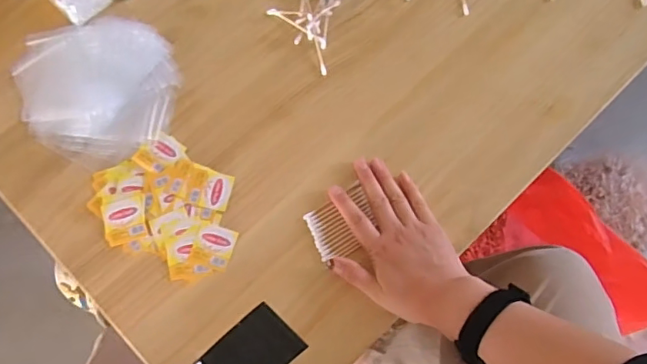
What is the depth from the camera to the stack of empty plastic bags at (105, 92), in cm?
55.8
